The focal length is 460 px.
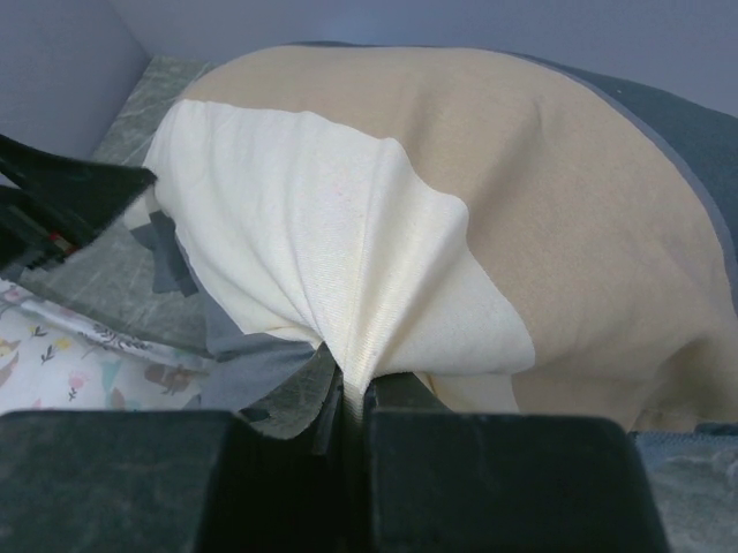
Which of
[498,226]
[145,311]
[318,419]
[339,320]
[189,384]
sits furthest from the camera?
[145,311]

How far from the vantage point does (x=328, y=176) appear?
0.145m

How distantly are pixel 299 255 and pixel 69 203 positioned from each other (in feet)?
0.882

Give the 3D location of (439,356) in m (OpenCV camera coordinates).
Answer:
(0.015, 0.020, 0.113)

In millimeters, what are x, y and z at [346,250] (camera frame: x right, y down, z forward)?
(-9, -6, 124)

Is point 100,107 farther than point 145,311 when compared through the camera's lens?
Yes

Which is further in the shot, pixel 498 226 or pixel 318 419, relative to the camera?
pixel 498 226

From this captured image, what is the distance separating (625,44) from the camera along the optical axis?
48.7cm

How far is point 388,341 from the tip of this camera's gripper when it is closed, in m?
0.045

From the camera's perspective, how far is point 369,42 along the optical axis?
61.1 cm

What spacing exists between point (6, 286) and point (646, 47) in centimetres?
84.6

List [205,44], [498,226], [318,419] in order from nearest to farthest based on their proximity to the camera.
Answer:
[318,419], [498,226], [205,44]

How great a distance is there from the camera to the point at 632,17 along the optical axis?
458 mm

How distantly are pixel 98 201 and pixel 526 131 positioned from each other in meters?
0.312

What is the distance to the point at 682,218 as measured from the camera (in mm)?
154

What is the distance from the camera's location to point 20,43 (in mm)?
612

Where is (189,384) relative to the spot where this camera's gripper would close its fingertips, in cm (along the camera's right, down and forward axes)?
(-19.3, 9.7, 32.5)

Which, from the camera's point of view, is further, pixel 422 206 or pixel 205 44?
pixel 205 44

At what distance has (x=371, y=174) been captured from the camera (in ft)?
0.446

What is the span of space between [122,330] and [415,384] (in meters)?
0.617

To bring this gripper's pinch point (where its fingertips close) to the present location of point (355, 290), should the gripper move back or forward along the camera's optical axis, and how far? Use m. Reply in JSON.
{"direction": "back", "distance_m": 0.035}

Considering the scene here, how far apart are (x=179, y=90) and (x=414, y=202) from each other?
29.82 inches

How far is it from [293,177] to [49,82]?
0.718m

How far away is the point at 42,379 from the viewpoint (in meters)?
0.485

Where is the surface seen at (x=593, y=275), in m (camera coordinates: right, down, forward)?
(0.065, 0.001, 0.136)

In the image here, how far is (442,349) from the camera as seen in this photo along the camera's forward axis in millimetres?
113

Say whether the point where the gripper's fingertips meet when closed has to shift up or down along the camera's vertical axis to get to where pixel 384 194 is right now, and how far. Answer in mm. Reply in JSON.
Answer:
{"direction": "up", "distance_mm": 41}
